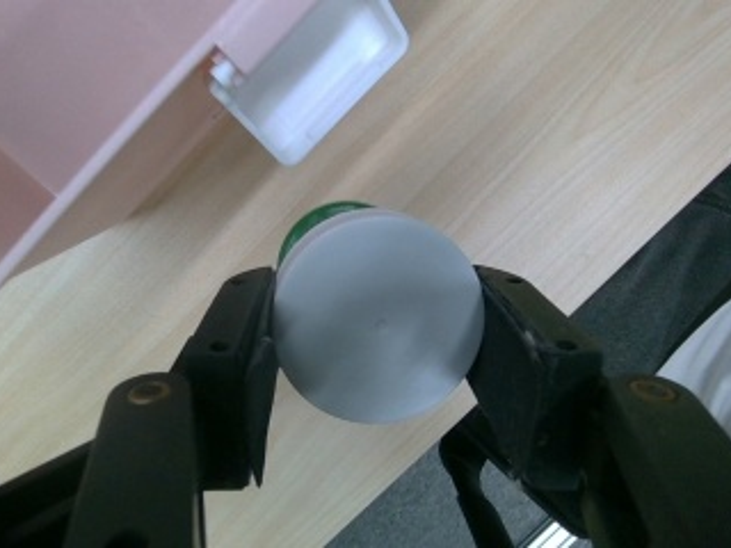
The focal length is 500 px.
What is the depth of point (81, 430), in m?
0.25
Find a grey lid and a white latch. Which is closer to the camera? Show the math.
Grey lid: pixel (378, 327), depth ≈ 8.3 cm
White latch: pixel (316, 74), depth ≈ 12.5 cm
Compare the depths: 8.3 < 12.5
Closer to the camera: grey lid
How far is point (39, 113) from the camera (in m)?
0.21
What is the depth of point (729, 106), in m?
0.25
